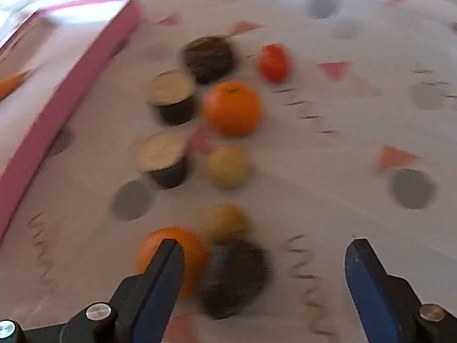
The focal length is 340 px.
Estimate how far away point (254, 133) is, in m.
0.245
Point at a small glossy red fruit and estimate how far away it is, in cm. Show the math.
Pixel: (273, 62)
Edges: (274, 43), (274, 84)
Size in pixels = 84 - 43 = 41 px
Actual size ≈ 3.2 cm
Distance = focal length · actual size / size in pixels = 340 · 3.2 / 41 = 26.5 cm
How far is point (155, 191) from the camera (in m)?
0.225
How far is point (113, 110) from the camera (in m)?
0.273
